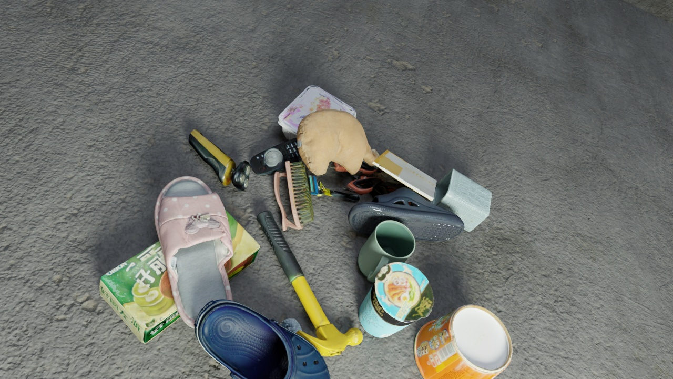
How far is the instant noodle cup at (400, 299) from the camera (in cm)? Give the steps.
Edge pixels: (360, 304), (433, 304)
True span ≈ 13.0 cm
Apparent span = 433 − 360 = 73 px
Focal length ≈ 480 px
Distance = focal length × true span ÷ apparent span = 480 × 13.0 ÷ 73 = 85.5 cm
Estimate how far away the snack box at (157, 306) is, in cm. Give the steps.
Edge pixels: (116, 313), (237, 221)
True span ≈ 25.5 cm
Apparent span = √((237 − 116)² + (313 − 221)²) = 152 px
Distance = focal length × true span ÷ apparent span = 480 × 25.5 ÷ 152 = 80.5 cm
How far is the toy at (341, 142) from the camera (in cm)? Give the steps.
Edge pixels: (299, 153), (376, 153)
True span ≈ 16.4 cm
Apparent span = 376 − 299 = 77 px
Distance = focal length × true span ÷ apparent span = 480 × 16.4 ÷ 77 = 102.2 cm
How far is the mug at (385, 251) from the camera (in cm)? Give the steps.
Edge pixels: (358, 266), (411, 232)
True span ≈ 12.0 cm
Apparent span = √((411 − 358)² + (266 − 232)²) = 63 px
Distance = focal length × true span ÷ apparent span = 480 × 12.0 ÷ 63 = 91.4 cm
